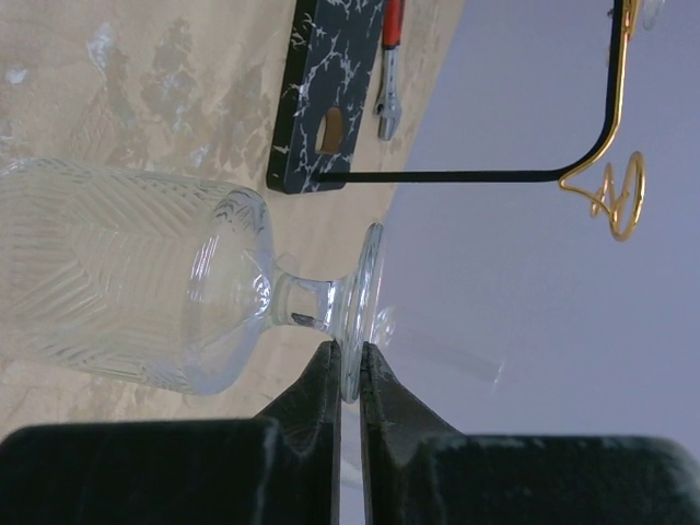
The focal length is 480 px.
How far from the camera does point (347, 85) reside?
0.472 meters

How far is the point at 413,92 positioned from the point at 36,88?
568 mm

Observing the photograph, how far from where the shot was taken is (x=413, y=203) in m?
0.777

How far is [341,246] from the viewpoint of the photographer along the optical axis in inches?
25.54

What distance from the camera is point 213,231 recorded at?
0.126 metres

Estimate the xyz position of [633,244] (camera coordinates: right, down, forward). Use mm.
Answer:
(406, -26, 668)

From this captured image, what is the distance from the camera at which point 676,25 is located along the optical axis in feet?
2.302

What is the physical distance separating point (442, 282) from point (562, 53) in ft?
1.349

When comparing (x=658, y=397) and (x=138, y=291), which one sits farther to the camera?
(x=658, y=397)

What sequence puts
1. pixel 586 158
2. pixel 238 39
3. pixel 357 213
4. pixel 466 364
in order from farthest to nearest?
pixel 466 364 > pixel 357 213 > pixel 586 158 > pixel 238 39

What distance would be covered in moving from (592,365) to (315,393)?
67.1 cm

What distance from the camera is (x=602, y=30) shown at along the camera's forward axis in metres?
0.732

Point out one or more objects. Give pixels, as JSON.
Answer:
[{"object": "clear ribbed wine glass", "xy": [109, 287]}]

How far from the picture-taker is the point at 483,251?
73.0 cm

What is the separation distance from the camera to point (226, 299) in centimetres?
12.7

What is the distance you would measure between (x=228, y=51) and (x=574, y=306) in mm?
574

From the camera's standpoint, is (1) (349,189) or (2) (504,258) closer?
(1) (349,189)

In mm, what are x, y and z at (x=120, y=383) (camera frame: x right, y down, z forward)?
(-166, 88, 345)
